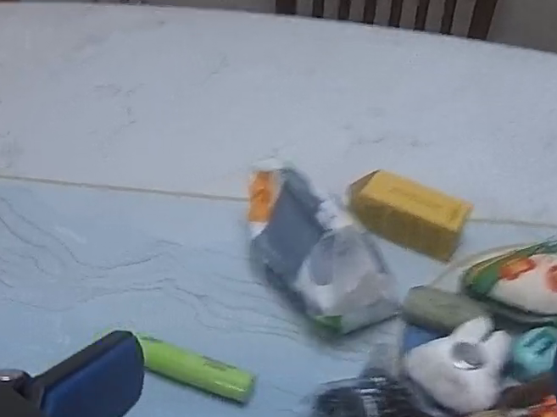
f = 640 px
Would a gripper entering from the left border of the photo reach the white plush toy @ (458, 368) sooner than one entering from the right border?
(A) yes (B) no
(B)

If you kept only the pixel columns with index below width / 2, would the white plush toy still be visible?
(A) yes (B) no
(B)

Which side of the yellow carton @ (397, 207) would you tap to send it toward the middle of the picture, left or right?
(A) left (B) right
(B)

